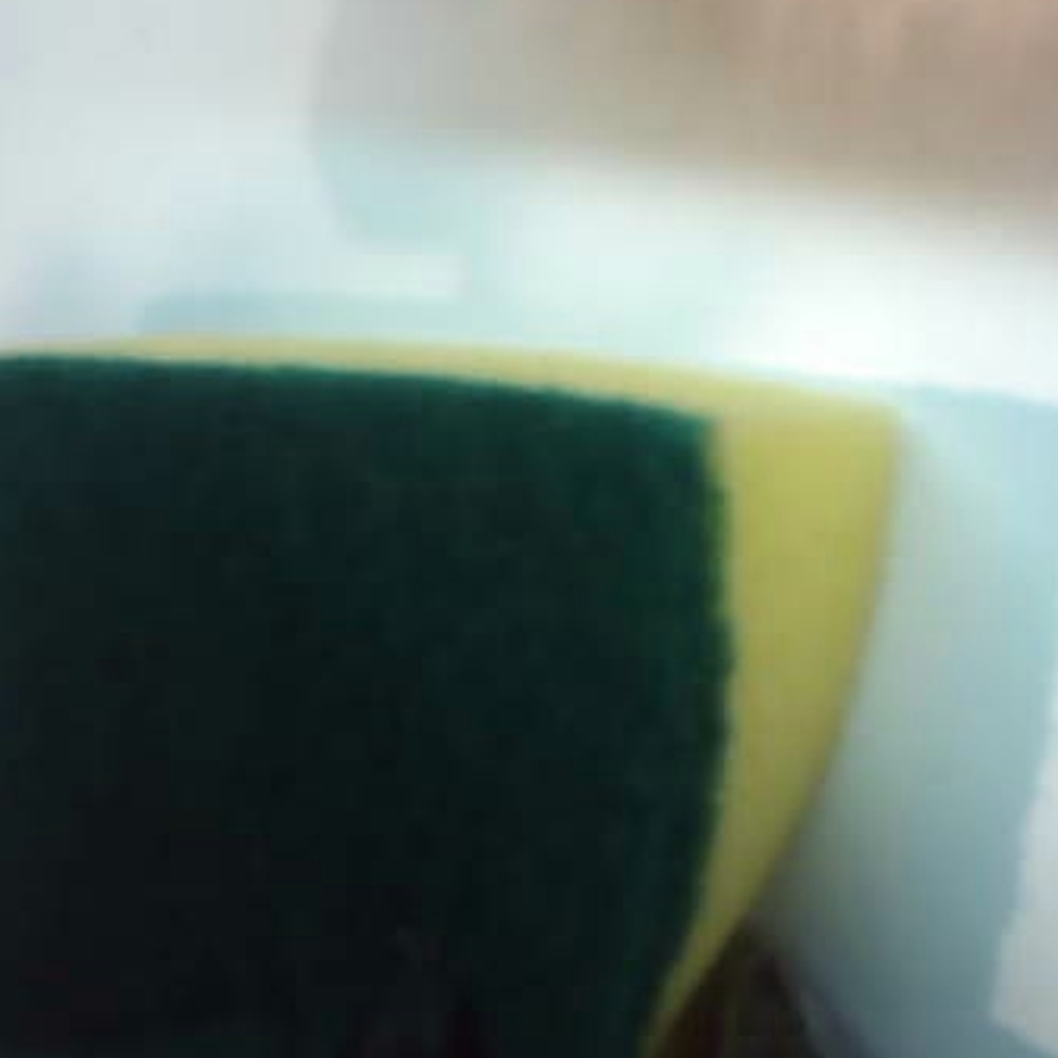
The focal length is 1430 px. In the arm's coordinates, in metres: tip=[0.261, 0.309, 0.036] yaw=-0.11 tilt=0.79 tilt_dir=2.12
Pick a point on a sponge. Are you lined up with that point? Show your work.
Sponge: pixel (319, 719)
Spot straight below the gripper: (608, 958)
Gap right in the picture ≈ -0.020 m
Gap up in the picture ≈ 0.014 m
Picture right, in the arm's axes = (cos(yaw), sin(yaw)) = (cos(-0.11), sin(-0.11)) = (0.994, -0.110)
Picture up, in the arm's axes = (-sin(yaw), cos(yaw)) = (0.110, 0.994)
Move = gap right × picture right + gap up × picture up = -0.020 × (0.994, -0.110) + 0.014 × (0.110, 0.994) = (-0.018, 0.016) m
New position = tip + move = (0.261, 0.309) + (-0.018, 0.016) = (0.243, 0.325) m
Distance to move = √((-0.018)² + 0.016²) = 0.024 m
Lined up (within 0.02 m)? 0.024 ≥ 0.02, so no
